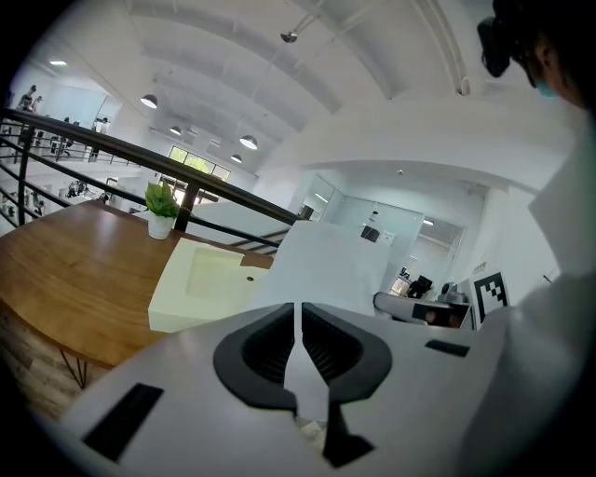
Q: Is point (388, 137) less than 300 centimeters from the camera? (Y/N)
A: Y
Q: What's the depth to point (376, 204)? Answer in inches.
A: It's about 135.6 inches away.
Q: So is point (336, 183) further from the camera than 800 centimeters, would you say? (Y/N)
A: N
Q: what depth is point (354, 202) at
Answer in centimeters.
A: Its depth is about 398.6 centimeters.
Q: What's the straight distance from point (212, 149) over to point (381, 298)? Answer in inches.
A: roughly 250.7 inches
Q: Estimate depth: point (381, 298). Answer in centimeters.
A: 17.4 centimeters.
